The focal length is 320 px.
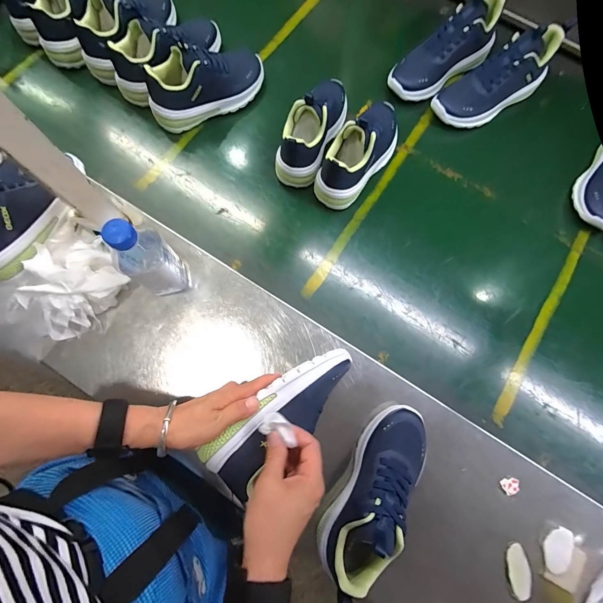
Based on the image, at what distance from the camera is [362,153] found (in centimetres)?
51.1

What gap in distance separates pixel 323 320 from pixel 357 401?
0.13 metres

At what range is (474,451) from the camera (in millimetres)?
458

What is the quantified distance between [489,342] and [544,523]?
25.1 cm

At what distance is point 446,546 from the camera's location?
0.43 m

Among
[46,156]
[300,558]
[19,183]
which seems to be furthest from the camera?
[300,558]

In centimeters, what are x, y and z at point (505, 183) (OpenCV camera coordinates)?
(38.3, -22.2, 60.9)

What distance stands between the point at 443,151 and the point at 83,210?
0.62 meters

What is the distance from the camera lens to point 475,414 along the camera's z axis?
49.3 centimetres

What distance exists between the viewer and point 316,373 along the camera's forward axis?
39.1 centimetres

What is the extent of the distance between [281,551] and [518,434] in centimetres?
40.6

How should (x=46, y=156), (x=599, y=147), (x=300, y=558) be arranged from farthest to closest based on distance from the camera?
(x=300, y=558) → (x=599, y=147) → (x=46, y=156)

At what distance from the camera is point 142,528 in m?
0.35

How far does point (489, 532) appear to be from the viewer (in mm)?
433

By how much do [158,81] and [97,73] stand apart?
165mm

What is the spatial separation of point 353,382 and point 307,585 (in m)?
0.89

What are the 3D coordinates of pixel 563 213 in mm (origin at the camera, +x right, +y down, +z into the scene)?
(475, -159, 586)

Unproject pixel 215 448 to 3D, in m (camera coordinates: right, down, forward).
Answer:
(-0.096, 0.163, 0.359)

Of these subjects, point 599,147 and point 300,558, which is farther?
point 300,558

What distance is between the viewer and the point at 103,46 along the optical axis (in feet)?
1.74

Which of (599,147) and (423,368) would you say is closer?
(423,368)

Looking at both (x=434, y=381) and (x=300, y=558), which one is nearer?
(x=434, y=381)

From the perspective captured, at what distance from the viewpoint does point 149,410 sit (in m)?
0.34
